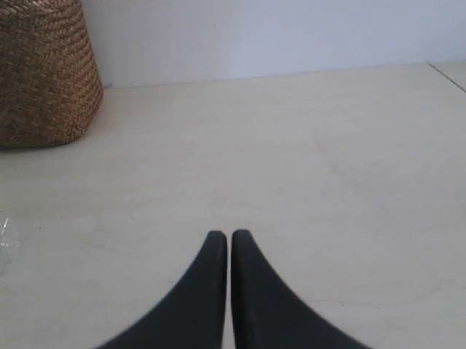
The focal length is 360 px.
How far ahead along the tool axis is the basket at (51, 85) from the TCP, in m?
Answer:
Around 0.375m to go.
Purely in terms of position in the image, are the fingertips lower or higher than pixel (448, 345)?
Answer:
In the image, the fingertips appear higher than pixel (448, 345).
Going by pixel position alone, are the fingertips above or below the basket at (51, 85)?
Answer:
In the picture, the fingertips are below the basket at (51, 85).
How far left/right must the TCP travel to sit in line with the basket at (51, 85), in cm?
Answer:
Probably 23.0cm left.
